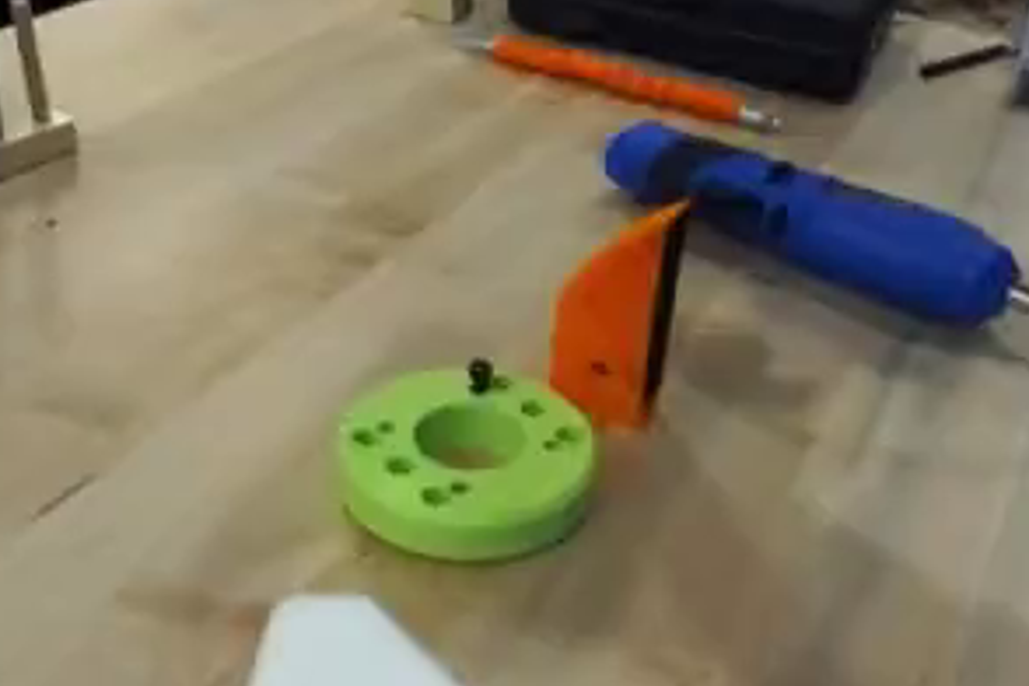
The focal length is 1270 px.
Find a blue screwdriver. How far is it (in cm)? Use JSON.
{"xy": [894, 250], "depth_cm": 55.2}
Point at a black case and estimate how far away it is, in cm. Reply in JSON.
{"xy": [754, 5], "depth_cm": 75.7}
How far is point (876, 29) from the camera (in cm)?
79.9
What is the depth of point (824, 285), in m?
0.59
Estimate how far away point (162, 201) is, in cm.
58.4
